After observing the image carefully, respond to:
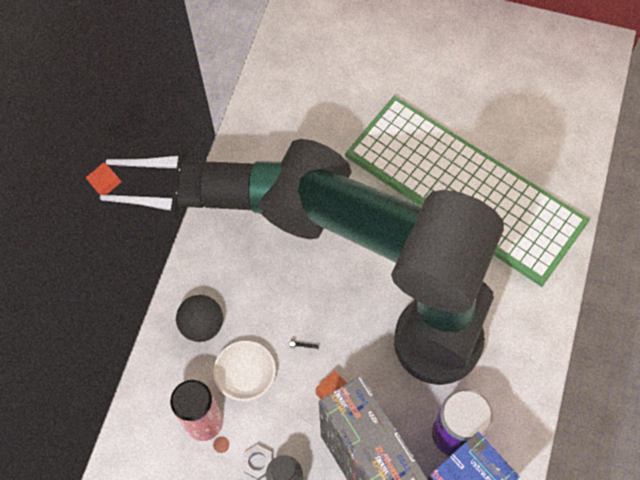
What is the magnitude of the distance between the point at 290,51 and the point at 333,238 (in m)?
0.340

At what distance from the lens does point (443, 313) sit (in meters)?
1.125

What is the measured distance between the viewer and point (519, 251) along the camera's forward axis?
1.376 m

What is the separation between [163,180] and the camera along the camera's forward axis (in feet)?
6.756

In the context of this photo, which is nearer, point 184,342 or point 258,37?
point 184,342

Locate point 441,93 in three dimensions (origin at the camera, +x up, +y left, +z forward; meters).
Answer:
(0.234, -0.194, 1.503)

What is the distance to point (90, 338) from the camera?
1.867m

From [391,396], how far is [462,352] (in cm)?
16.4

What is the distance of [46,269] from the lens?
5.137 ft

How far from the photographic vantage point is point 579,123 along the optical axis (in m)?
1.478

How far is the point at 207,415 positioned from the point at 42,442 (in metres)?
0.707

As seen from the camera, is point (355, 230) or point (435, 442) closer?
point (355, 230)

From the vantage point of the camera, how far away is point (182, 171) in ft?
4.331

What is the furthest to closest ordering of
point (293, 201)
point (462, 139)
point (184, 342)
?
point (462, 139), point (184, 342), point (293, 201)

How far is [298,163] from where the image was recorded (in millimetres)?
1266

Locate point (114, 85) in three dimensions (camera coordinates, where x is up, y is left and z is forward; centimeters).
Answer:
(27.0, 35.9, 164.4)

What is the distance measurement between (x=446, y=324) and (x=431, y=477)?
0.189 m
